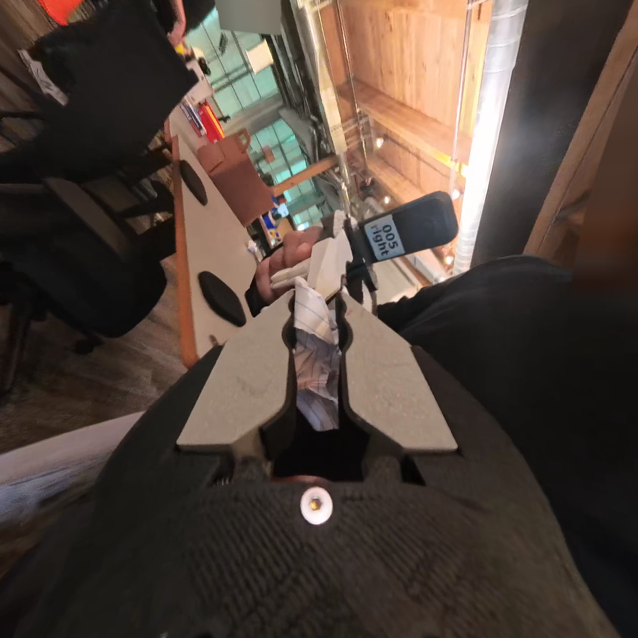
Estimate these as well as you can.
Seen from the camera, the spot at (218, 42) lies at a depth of 4933 mm.
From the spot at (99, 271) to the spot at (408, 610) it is 949 mm.
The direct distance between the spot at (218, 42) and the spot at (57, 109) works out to 6514 mm.
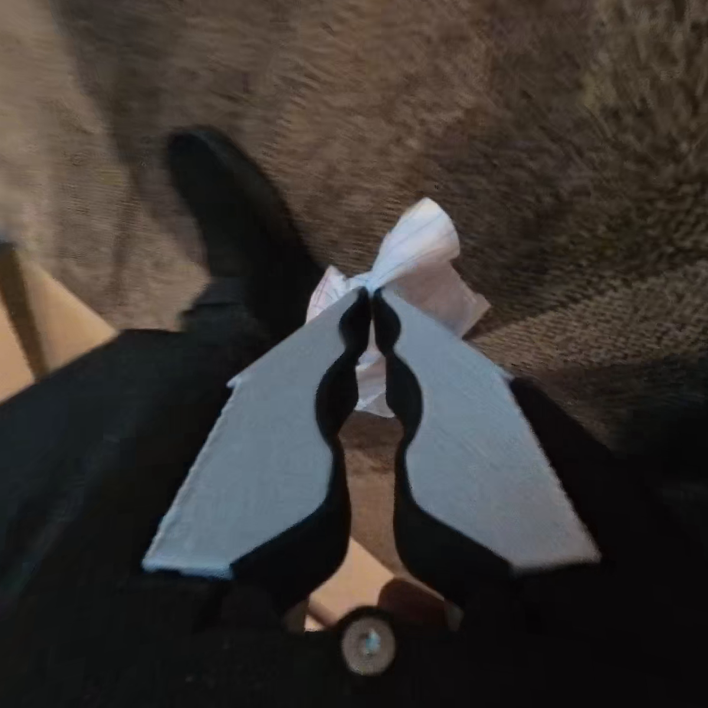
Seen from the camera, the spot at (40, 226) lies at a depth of 882 mm.
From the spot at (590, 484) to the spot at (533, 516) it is 12 mm.
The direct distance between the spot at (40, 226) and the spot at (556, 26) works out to 937 mm.
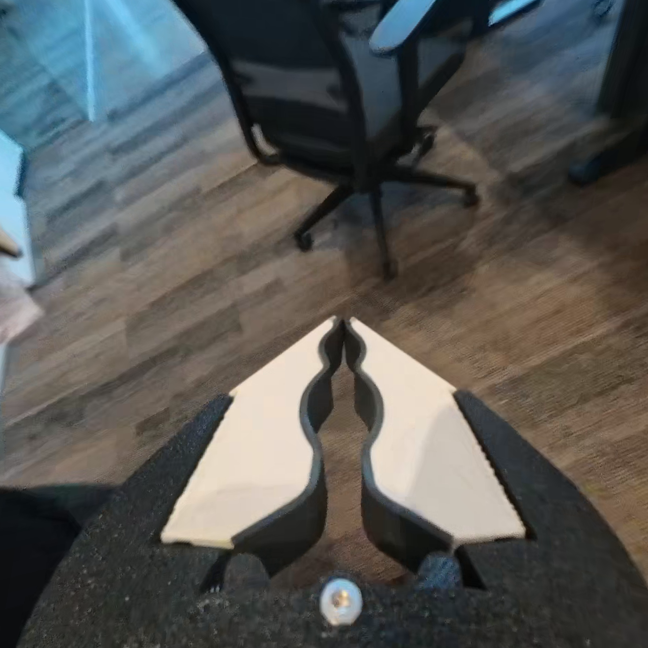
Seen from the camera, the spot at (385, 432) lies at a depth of 82 mm.
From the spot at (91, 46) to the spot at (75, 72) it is 836 mm.
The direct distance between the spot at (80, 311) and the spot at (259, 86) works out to 1378 mm.
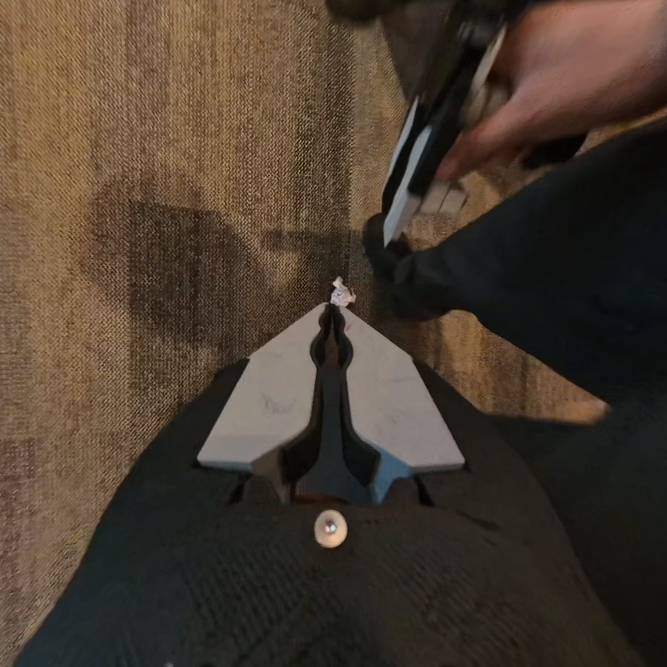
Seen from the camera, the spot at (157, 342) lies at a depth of 551 mm.
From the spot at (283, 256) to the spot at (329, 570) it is 700 mm.
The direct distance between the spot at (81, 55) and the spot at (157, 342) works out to 596 mm.
